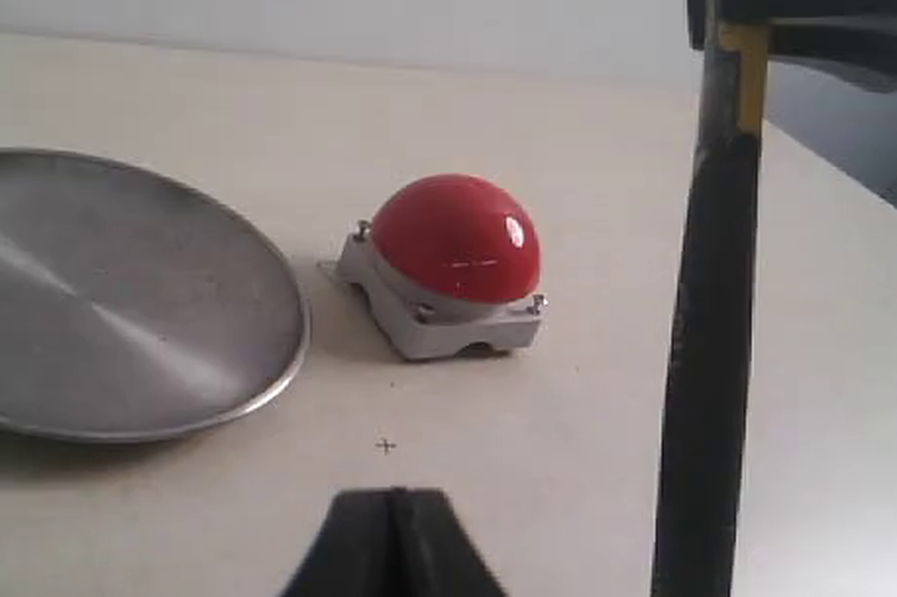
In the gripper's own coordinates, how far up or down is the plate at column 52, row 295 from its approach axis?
7.4 centimeters down
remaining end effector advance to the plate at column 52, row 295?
29.7 centimeters
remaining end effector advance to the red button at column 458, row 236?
34.7 centimeters
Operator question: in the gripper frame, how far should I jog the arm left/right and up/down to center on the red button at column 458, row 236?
3.3 centimeters to the right, 6.2 centimeters down
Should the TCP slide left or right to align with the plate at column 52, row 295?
left
